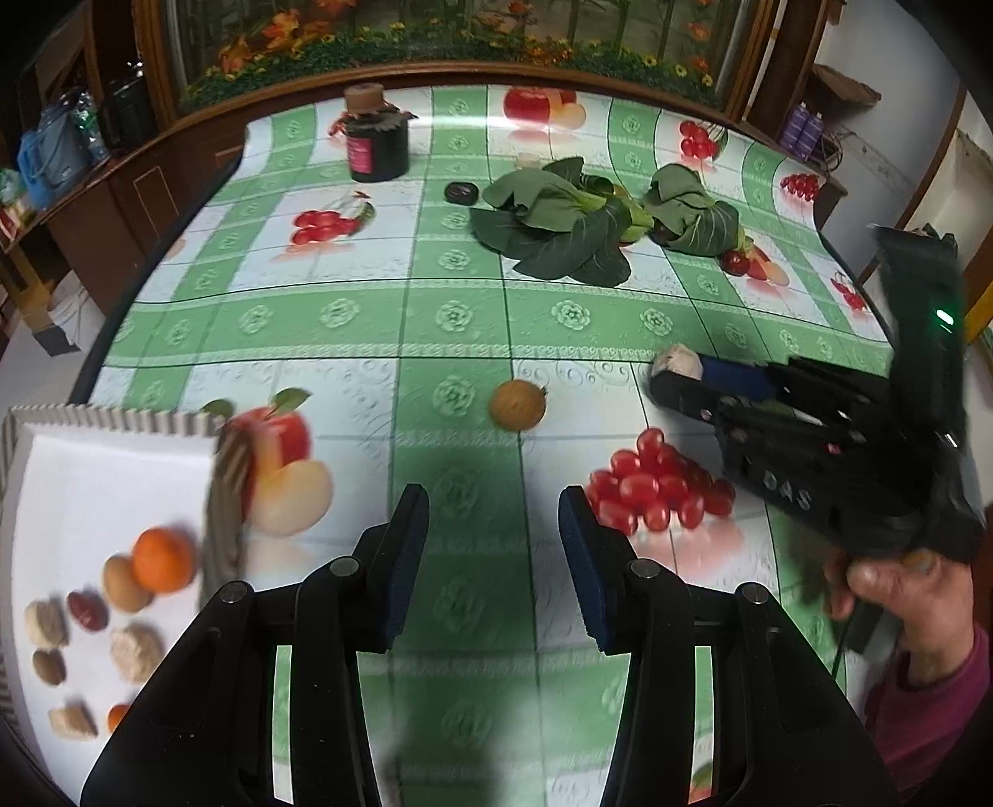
Cutting a taut straight cable from the camera to each object, which object, the dark jar or the round brown fruit at 516,404, gets the longer cable? The dark jar
If a horizontal line swept up the image from its bottom edge, which would it touch first, the dark jar or the round brown fruit at 516,404? The round brown fruit
Rebuilding this photo as paper cutout layers, should the dark jar be placed in front of the round brown fruit at 516,404? No
With image rows numbered from the top starting at zero, is the row number of the round brown fruit at 516,404 larger than that of the dark jar? Yes
